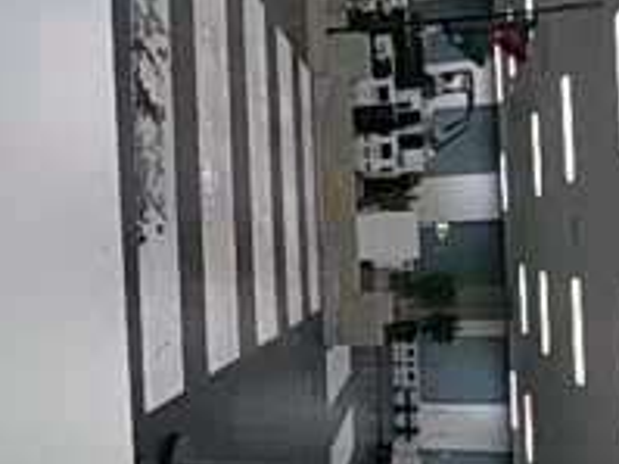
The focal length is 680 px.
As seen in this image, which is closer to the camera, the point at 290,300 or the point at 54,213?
the point at 54,213

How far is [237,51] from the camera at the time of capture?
3882mm

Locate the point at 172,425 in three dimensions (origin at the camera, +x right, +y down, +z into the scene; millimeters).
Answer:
(-549, 771, 2636)

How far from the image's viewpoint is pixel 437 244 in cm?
1187.4

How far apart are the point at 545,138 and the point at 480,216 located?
7.575ft

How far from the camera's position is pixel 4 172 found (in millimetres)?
419

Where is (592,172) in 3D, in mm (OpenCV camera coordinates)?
(2861, -603, 7410)

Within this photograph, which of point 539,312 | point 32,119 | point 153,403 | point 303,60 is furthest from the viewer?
point 539,312

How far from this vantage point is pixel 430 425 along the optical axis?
1210.7 cm

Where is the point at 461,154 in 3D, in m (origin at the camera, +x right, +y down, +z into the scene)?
(2.477, -1.292, 11.747)

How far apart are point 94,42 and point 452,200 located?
1157.4 centimetres

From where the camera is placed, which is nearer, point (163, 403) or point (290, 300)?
point (163, 403)

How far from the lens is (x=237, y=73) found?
385.9 centimetres

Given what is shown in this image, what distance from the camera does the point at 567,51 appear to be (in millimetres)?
8264

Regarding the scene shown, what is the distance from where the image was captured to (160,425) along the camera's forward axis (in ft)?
8.254

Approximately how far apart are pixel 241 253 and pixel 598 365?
16.662 ft

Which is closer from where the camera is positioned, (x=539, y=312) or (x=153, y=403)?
(x=153, y=403)

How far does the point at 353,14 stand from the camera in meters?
6.810

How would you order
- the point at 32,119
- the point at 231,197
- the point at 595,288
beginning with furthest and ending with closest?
the point at 595,288 > the point at 231,197 > the point at 32,119

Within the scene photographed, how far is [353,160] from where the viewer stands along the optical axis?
8031 millimetres

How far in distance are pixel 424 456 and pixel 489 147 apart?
5431mm

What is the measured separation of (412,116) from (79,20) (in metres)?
9.387

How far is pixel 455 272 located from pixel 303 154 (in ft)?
21.917
